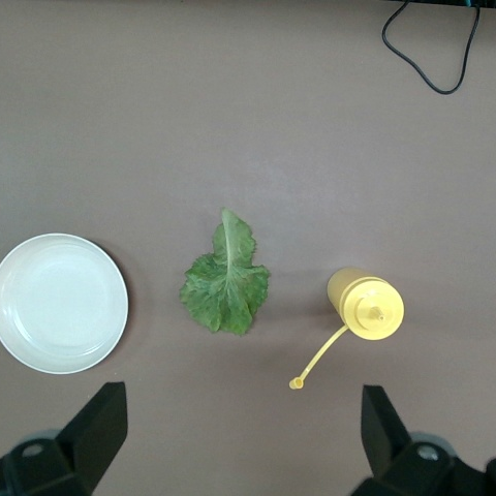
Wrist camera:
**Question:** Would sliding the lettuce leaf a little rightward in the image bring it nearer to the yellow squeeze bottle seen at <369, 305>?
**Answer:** yes

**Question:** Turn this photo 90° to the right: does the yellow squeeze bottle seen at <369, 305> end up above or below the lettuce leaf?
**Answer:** below

